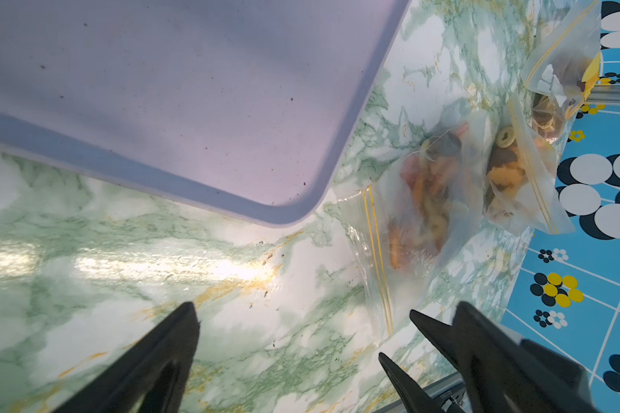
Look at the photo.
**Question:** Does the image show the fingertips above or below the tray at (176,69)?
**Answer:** Below.

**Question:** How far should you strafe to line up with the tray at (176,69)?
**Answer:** 75 mm to the left.

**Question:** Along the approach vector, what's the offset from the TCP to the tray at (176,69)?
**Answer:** 82 mm.

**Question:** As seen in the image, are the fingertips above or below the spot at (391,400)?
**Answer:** Above.

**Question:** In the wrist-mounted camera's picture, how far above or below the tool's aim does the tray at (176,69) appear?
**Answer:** 69 mm up.

